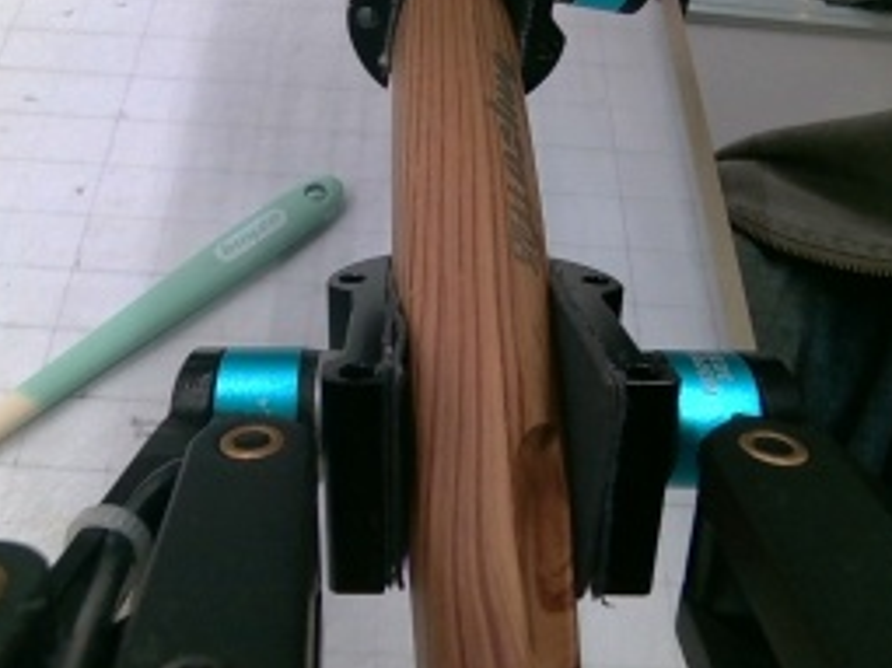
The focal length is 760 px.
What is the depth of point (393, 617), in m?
0.181
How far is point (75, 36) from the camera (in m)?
0.270
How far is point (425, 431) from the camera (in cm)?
8.2
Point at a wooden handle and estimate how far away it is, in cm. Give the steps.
Location: (477, 302)
Edge pixels: (405, 323), (549, 314)
Span in the image = sqrt((549 - 405)**2 + (323 - 314)**2) = 144 px
Actual span ~ 1.7 cm
Distance = focal length * actual span / span in the image = 760 * 1.7 / 144 = 9.0 cm
